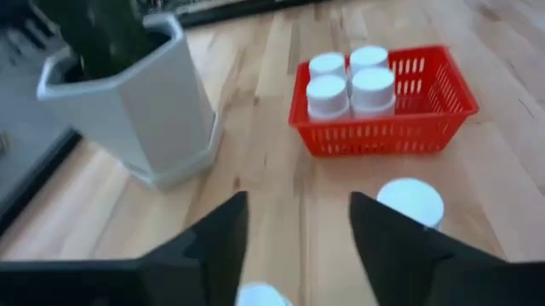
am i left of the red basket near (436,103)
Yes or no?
yes
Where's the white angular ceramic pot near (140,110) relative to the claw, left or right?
left
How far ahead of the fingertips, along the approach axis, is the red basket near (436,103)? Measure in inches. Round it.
approx. 8 inches
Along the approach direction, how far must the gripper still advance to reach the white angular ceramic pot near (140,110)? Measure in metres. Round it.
approx. 0.15 metres
